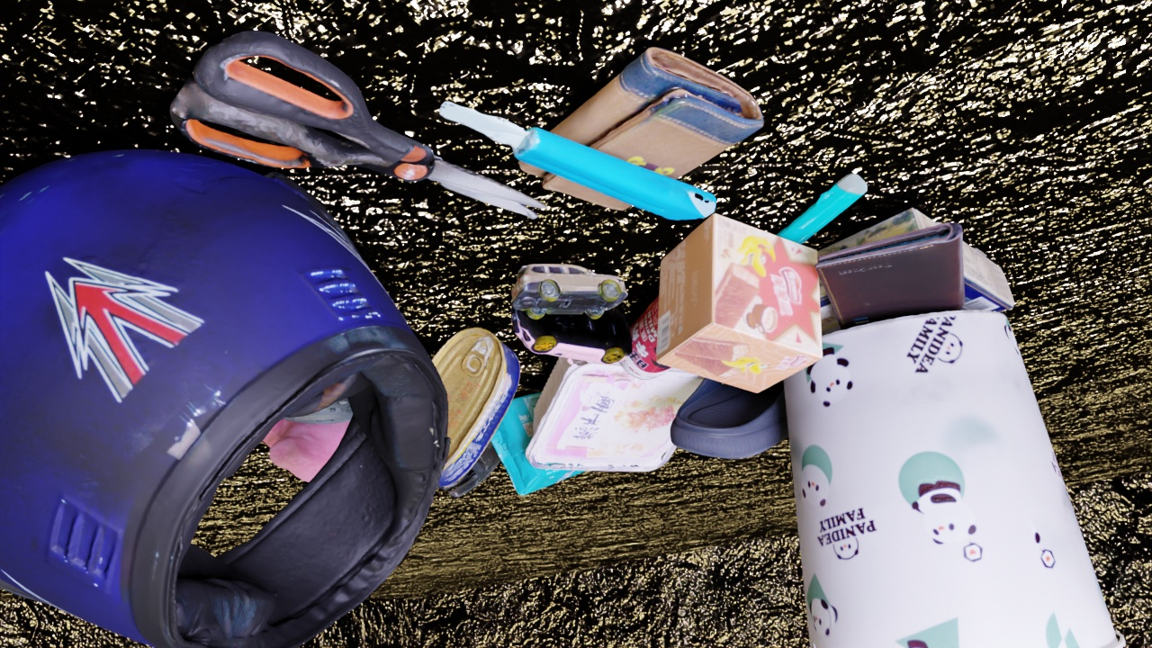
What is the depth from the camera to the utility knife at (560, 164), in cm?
44.0
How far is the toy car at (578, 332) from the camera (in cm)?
69.7
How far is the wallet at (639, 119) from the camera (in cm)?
47.1
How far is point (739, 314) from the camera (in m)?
0.575
